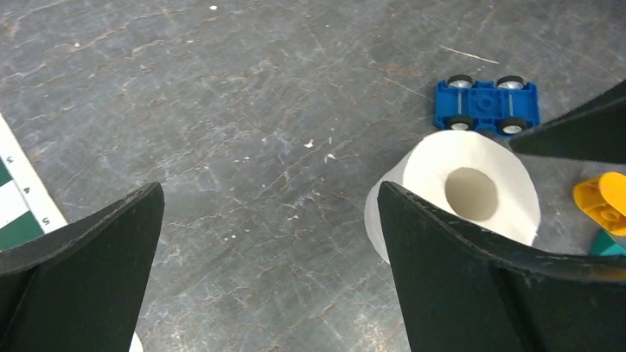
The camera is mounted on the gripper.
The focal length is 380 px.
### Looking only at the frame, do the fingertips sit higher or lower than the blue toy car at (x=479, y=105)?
The fingertips are lower in the frame.

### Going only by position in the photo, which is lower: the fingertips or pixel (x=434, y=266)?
In the photo, pixel (x=434, y=266) appears lower than the fingertips.

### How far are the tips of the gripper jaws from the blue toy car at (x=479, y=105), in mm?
321 millimeters.

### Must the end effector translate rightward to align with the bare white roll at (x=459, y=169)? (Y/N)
Y

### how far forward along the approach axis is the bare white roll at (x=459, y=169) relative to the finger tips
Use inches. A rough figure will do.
3 inches more.

